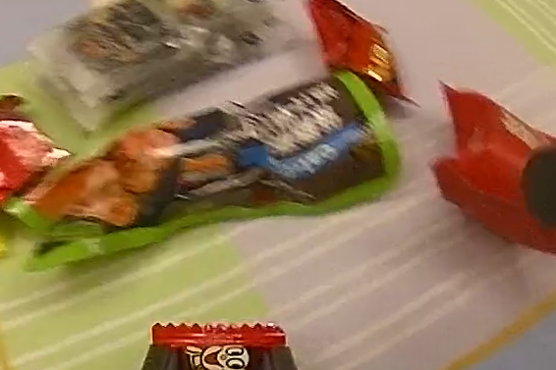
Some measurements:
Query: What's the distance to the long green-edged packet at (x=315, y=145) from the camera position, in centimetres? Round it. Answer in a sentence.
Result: From the lens, the long green-edged packet at (x=315, y=145) is about 21 centimetres away.
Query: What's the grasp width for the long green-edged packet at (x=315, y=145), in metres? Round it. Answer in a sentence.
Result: The long green-edged packet at (x=315, y=145) measures 0.03 metres across.
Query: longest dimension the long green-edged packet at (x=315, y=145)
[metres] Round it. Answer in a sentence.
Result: The estimate for the length of the long green-edged packet at (x=315, y=145) is 0.11 metres.
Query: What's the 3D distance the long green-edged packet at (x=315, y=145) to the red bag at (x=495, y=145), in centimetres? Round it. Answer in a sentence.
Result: Measured point to point, the long green-edged packet at (x=315, y=145) and the red bag at (x=495, y=145) are 5 centimetres apart.
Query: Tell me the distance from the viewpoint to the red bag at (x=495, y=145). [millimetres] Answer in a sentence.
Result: The red bag at (x=495, y=145) sits 190 millimetres from the camera.
